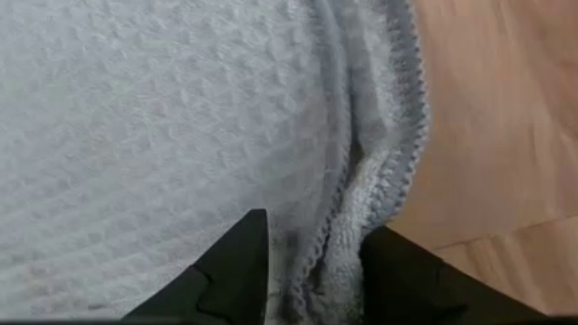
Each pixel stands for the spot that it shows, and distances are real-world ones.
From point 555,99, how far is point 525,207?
0.02m

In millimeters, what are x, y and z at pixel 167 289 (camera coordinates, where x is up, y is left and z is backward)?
(-19, 19, -66)

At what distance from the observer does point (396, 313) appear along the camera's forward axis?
7.3 cm

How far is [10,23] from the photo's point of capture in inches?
5.37

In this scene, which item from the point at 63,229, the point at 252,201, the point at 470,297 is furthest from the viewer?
the point at 63,229

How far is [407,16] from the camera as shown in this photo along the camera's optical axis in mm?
100

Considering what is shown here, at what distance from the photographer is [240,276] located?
7.0 centimetres

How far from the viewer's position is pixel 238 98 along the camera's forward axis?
0.383ft

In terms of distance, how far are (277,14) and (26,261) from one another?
0.416 ft

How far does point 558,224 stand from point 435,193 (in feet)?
0.09

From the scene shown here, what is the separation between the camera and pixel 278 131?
0.374 feet

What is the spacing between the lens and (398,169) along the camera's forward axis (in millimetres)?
105

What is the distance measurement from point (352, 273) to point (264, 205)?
0.04m

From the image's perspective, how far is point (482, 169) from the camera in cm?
10.2

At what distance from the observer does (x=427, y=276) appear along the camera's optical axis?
0.233 feet

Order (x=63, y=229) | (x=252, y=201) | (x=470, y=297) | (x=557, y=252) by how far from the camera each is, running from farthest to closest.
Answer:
(x=63, y=229), (x=252, y=201), (x=557, y=252), (x=470, y=297)

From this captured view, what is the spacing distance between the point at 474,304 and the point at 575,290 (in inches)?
2.11

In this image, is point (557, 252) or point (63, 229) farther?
point (63, 229)

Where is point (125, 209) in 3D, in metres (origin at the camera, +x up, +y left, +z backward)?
(-0.015, 0.052, -0.136)

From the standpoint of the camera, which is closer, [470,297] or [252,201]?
[470,297]

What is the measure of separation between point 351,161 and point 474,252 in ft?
0.12

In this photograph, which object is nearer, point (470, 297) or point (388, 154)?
point (470, 297)

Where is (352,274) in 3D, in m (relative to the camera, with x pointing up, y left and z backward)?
(-0.023, -0.013, -0.092)
